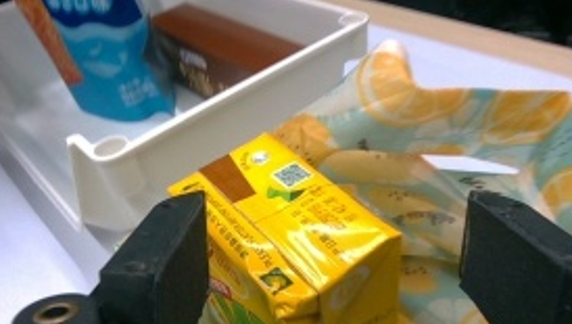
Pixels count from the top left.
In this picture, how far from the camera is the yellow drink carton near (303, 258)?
113mm

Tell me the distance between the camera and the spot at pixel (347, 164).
170mm

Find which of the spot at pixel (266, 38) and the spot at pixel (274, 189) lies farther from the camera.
The spot at pixel (266, 38)

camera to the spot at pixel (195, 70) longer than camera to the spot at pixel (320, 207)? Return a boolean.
True

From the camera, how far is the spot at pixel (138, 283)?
66mm

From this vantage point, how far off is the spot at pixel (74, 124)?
395mm

